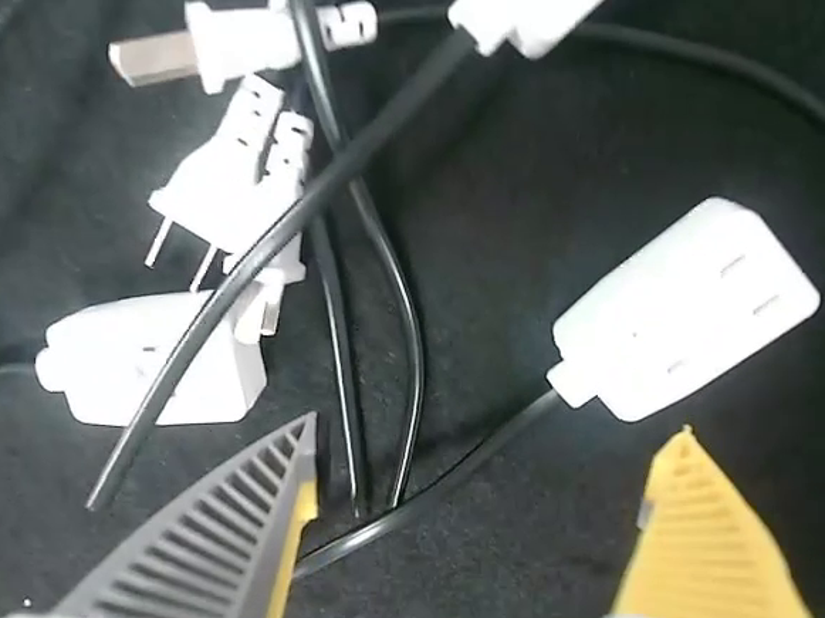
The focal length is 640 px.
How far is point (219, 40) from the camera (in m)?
0.129
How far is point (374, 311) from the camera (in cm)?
16.8
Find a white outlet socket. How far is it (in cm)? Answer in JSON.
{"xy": [692, 333], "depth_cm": 14.3}
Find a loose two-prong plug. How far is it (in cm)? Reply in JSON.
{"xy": [222, 193], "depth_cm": 14.8}
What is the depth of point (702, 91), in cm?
14.5
